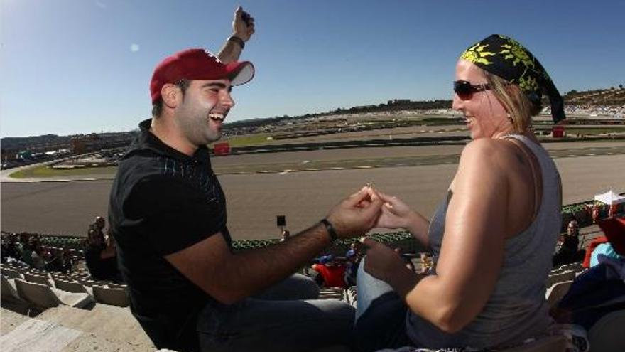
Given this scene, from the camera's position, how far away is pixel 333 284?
11.1 metres

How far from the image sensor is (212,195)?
2.37 metres

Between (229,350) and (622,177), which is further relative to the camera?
(622,177)

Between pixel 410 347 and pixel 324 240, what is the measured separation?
681 millimetres

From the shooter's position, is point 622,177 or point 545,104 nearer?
point 545,104

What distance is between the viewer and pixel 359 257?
12.7 meters

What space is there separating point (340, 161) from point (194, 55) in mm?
52205

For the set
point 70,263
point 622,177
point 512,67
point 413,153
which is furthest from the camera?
point 413,153

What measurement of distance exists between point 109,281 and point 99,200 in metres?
35.7

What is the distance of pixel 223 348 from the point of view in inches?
92.6

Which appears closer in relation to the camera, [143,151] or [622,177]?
[143,151]

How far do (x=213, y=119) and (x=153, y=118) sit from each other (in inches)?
13.9

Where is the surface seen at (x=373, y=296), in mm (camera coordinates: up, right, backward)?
(-643, 325, -2436)

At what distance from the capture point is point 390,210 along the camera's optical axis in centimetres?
283

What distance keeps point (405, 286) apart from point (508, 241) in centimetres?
47

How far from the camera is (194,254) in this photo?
2115mm

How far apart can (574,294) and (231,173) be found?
48328 millimetres

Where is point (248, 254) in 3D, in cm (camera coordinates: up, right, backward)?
(-39, -32, -227)

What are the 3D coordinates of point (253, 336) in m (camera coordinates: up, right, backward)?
(-0.83, -0.30, -2.35)

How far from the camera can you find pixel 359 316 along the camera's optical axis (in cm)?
245

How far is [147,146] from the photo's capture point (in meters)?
2.42

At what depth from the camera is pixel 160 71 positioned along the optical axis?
2447 mm

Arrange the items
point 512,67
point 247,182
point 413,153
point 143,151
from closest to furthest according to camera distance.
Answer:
point 512,67 < point 143,151 < point 247,182 < point 413,153
